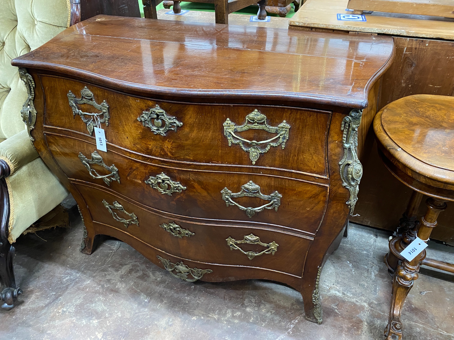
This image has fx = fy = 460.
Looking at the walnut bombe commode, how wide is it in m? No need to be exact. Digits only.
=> 1.1
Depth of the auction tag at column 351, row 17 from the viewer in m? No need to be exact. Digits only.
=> 1.7
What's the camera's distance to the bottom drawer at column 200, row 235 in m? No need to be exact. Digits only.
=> 1.6
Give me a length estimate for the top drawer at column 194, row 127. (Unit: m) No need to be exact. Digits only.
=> 0.8
